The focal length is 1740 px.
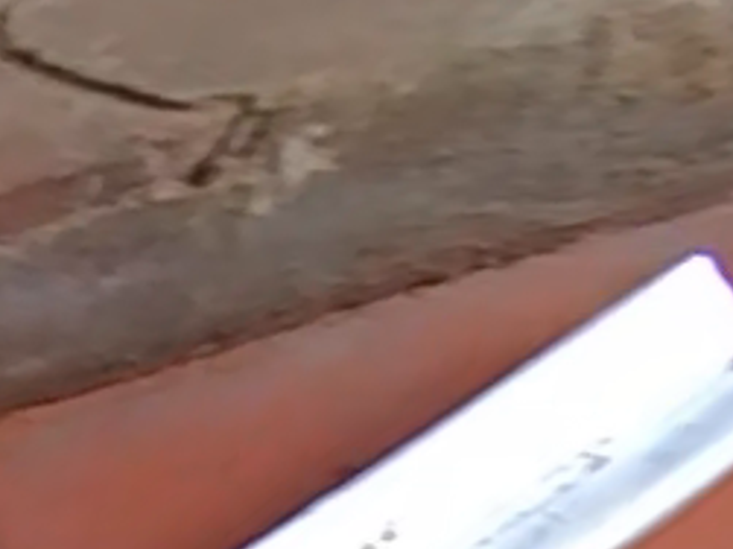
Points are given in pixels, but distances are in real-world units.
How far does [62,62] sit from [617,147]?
0.207 metres

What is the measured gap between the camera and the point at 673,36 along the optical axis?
639mm

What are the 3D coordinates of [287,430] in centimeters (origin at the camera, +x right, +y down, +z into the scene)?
(-2.8, 5.6, 62.0)

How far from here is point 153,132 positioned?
571 mm

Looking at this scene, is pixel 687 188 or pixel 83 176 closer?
pixel 83 176

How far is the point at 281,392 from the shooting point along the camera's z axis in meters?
0.626

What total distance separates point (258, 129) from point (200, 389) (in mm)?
99

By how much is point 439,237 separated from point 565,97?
0.067 m

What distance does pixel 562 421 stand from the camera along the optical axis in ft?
1.830

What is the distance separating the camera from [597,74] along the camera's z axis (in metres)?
0.629

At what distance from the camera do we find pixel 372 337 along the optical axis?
0.643 meters

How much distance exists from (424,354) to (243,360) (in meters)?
0.070

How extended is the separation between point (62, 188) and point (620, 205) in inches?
8.81

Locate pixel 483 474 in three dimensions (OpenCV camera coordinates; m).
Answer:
(0.036, 0.062, 0.540)

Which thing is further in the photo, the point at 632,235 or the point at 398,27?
the point at 632,235

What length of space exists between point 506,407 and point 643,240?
156 millimetres

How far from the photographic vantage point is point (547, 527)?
1.761 feet

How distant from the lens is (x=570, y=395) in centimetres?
56.1

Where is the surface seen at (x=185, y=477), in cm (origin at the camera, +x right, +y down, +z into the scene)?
(-6.3, 7.1, 60.0)

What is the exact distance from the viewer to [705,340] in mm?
585
